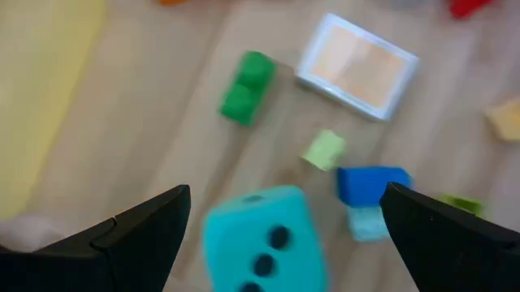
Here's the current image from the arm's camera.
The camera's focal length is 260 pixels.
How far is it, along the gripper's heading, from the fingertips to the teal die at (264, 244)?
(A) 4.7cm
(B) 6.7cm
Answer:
(A) 4.7cm
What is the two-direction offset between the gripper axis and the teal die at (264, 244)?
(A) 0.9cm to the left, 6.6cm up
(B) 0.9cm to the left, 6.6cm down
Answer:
(B) 0.9cm to the left, 6.6cm down
